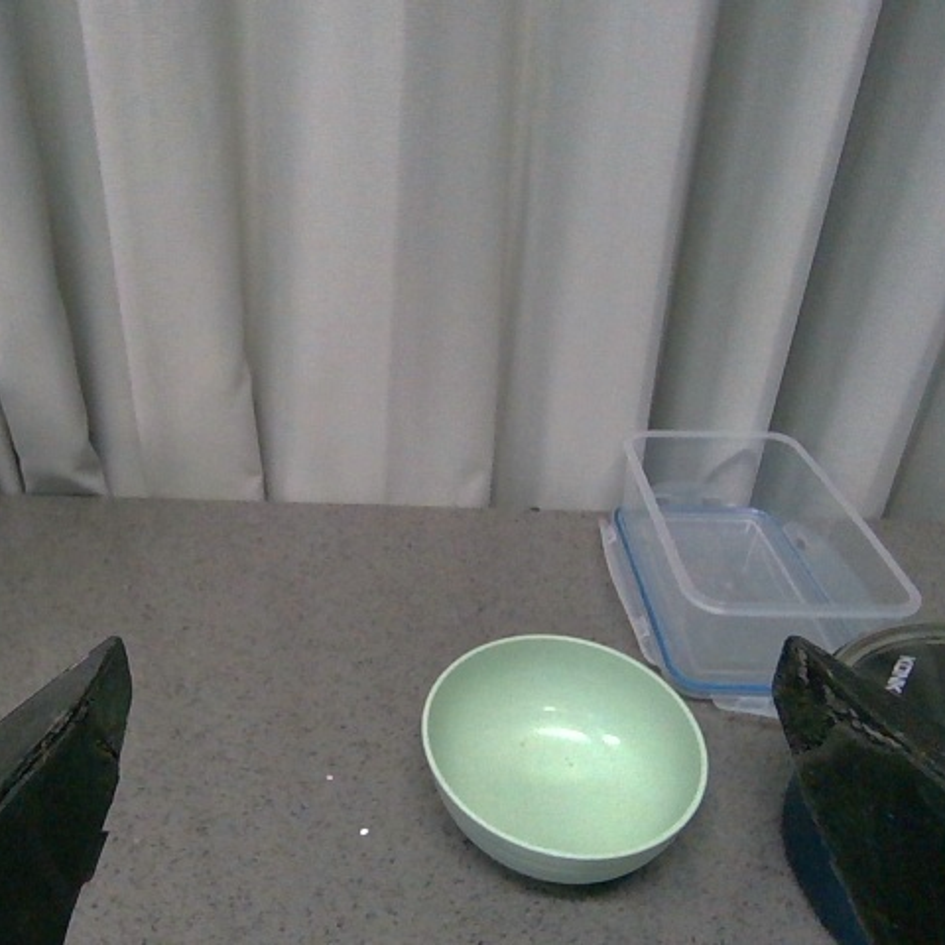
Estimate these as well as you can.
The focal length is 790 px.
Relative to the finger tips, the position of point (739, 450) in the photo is higher.
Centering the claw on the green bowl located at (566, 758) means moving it 96 millimetres to the right and 275 millimetres down.
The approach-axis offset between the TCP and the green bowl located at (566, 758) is 218 millimetres.
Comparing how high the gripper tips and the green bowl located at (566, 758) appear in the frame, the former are higher.
